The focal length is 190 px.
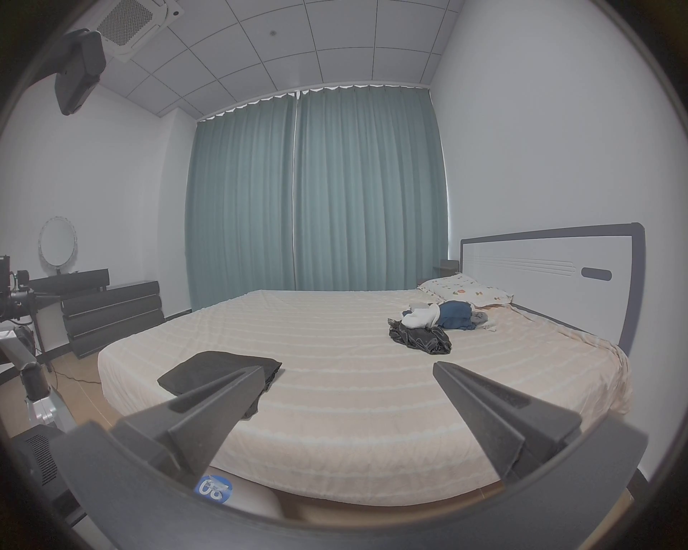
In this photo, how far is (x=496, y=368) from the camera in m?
0.409

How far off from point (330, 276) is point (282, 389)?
1.606 meters

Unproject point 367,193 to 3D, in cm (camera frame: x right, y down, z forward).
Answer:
(26.1, -85.9, 185.9)

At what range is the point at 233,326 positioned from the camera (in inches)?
32.03

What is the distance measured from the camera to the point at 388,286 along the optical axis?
1967 mm

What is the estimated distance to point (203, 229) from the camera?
2041 mm

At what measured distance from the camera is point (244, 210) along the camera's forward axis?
6.488 feet

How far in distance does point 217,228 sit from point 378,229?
1962mm

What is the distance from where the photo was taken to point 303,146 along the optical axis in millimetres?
1837

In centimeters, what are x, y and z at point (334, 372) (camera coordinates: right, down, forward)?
(-2.4, 27.8, 49.0)

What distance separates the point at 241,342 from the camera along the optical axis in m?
0.657

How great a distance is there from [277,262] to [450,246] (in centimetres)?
191.5

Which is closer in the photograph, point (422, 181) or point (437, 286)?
point (437, 286)

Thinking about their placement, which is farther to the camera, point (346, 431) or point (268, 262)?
point (268, 262)

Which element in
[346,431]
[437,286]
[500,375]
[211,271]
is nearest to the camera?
[346,431]

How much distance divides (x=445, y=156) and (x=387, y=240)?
1.180 m

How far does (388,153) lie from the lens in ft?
5.830

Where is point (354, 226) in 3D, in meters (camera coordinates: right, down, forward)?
(0.117, -0.509, 1.918)

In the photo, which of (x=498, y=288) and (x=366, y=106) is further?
(x=366, y=106)

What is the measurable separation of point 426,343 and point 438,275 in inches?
60.65

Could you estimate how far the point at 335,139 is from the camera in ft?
5.920

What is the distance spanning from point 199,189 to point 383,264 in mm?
2598

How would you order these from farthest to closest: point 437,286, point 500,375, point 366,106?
point 366,106
point 437,286
point 500,375
